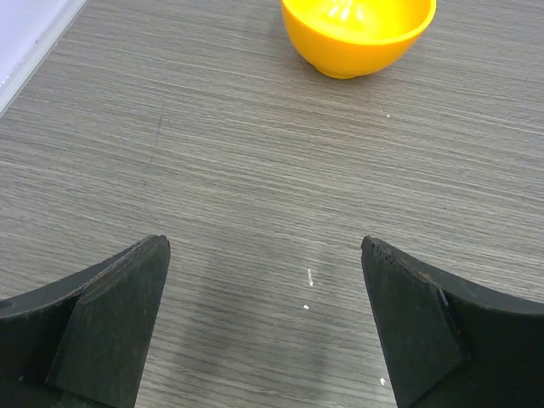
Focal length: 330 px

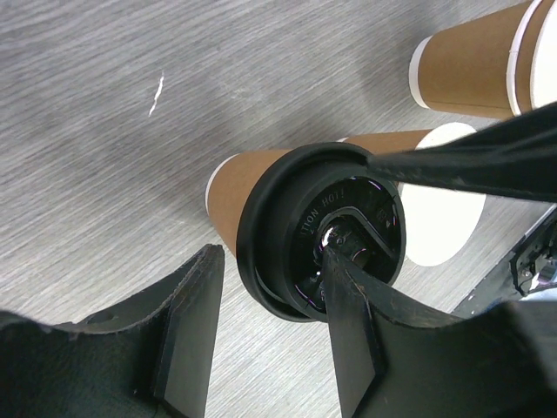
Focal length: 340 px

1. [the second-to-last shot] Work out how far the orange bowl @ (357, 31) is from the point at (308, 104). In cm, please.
About 7.9 cm
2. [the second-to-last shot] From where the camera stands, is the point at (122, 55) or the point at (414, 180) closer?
The point at (414, 180)
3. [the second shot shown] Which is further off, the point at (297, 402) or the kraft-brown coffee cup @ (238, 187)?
The point at (297, 402)
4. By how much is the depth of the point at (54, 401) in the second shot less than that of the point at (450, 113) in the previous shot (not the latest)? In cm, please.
22.2 cm
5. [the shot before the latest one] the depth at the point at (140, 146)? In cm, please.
About 23.6 cm
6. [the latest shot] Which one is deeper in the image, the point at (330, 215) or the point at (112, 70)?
The point at (112, 70)
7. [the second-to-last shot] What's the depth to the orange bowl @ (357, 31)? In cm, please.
About 27.4 cm
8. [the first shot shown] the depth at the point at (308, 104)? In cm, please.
About 26.1 cm
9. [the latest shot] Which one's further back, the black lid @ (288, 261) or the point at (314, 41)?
The point at (314, 41)
